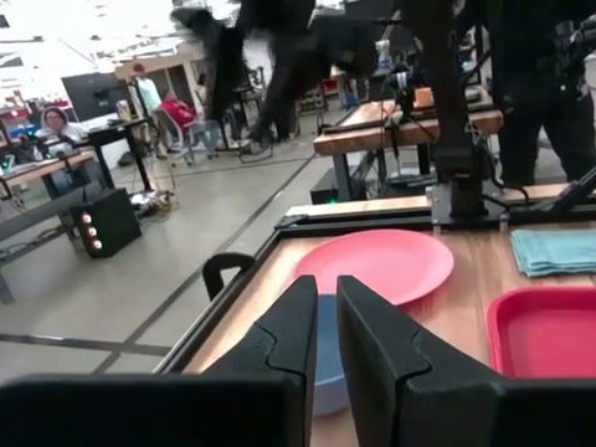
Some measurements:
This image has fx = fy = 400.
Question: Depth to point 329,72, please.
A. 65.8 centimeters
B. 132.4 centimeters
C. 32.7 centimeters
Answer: C.

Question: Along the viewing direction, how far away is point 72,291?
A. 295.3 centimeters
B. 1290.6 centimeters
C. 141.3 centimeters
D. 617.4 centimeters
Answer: A.

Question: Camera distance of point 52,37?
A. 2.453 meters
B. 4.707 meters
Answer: B.

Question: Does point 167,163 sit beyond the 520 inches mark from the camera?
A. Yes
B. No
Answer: B.

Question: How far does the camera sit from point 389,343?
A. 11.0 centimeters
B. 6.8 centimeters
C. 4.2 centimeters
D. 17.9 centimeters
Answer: B.

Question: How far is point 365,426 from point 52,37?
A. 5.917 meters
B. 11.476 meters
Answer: A.

